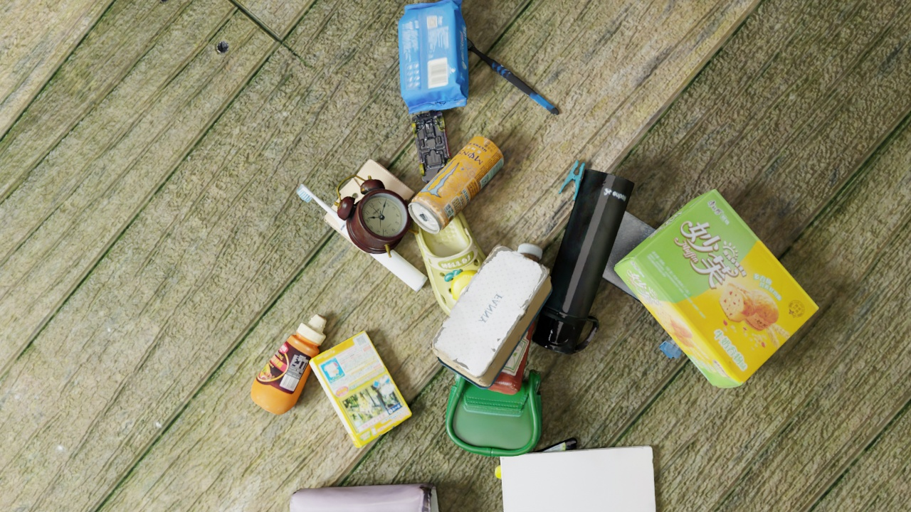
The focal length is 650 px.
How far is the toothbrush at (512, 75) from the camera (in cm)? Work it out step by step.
Opposite edges: (467, 44), (559, 113)
Actual size parallel to the image plane ~ 16.5 cm
Size in pixels = sqrt((559 - 467)**2 + (113 - 44)**2) = 115 px
Distance = focal length * actual size / size in pixels = 650 * 16.5 / 115 = 93.3 cm
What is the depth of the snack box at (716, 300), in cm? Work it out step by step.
Opposite edges: (660, 225), (773, 354)
Actual size parallel to the image plane ~ 22.3 cm
Size in pixels = sqrt((773 - 660)**2 + (354 - 225)**2) = 171 px
Distance = focal length * actual size / size in pixels = 650 * 22.3 / 171 = 84.8 cm
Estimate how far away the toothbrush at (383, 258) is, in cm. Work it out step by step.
Opposite edges: (299, 185), (423, 286)
Actual size parallel to the image plane ~ 22.6 cm
Size in pixels = sqrt((423 - 299)**2 + (286 - 185)**2) = 160 px
Distance = focal length * actual size / size in pixels = 650 * 22.6 / 160 = 91.8 cm
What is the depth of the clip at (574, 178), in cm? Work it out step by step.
Opposite edges: (585, 165), (572, 197)
Actual size parallel to the image plane ~ 4.8 cm
Size in pixels = sqrt((585 - 572)**2 + (197 - 165)**2) = 35 px
Distance = focal length * actual size / size in pixels = 650 * 4.8 / 35 = 89.1 cm
